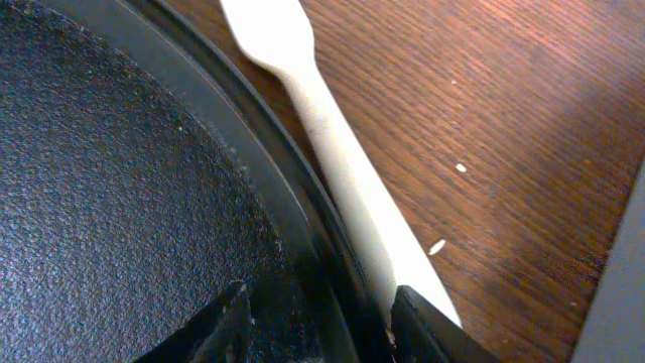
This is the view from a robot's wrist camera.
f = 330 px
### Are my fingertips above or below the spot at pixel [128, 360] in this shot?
above

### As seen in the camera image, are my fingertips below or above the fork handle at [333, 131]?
below

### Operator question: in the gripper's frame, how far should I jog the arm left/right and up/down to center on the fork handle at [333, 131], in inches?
right by 0.2, up by 1.6

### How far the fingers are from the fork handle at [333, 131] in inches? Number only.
2.1

